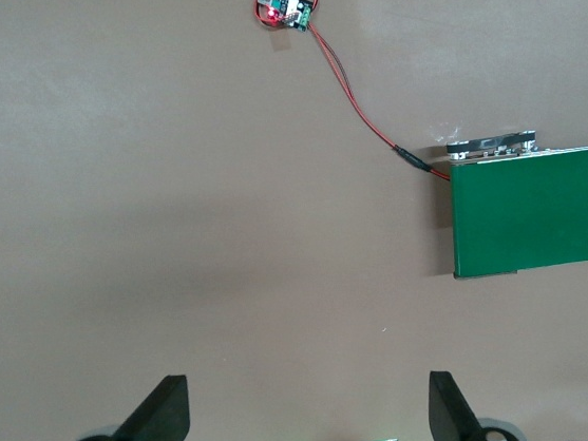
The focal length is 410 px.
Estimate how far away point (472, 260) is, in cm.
53.2
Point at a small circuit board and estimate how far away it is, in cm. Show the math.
Position in the image: (295, 10)
Edges: (271, 3), (309, 17)
Span in the image = sqrt((309 - 271)^2 + (17 - 3)^2) = 40 px
Real span: about 4.9 cm
Distance from the camera = focal length * real span / span in the image = 410 * 4.9 / 40 = 50.2 cm
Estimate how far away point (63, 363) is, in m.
0.622
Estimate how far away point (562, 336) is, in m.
0.650
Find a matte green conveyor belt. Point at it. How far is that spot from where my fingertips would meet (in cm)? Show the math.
Where the fingertips would meet: pixel (311, 383), depth: about 16.4 cm
Matte green conveyor belt: pixel (546, 208), depth: about 51.5 cm
Forward = object depth - fingertip depth = 51.5 - 16.4 = 35.1 cm
Right of the fingertips: about 27.5 cm
Down from the fingertips: about -8.8 cm
Straight-line distance = sqrt(forward^2 + right^2 + down^2) = sqrt(35.1^2 + 27.5^2 + (-8.8)^2) = 45.4 cm
